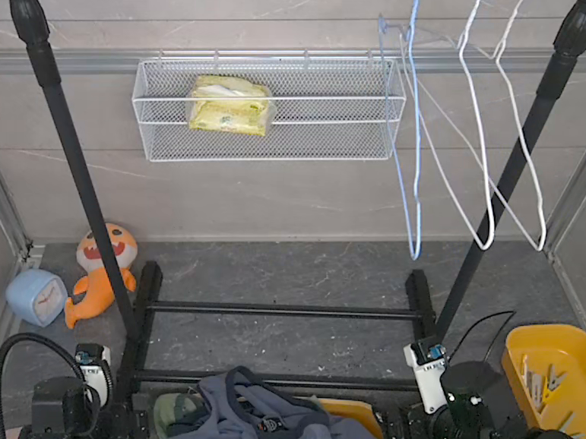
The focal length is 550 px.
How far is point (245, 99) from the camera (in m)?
0.880
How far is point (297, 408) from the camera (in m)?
0.865
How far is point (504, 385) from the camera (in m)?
0.589
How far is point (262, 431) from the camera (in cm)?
79.9
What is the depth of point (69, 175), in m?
0.736
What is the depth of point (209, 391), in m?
0.883
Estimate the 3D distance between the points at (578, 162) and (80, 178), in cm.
96.2
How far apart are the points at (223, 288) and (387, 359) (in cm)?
35.9
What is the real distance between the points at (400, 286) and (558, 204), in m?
0.393
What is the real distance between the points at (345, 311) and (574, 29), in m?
0.663
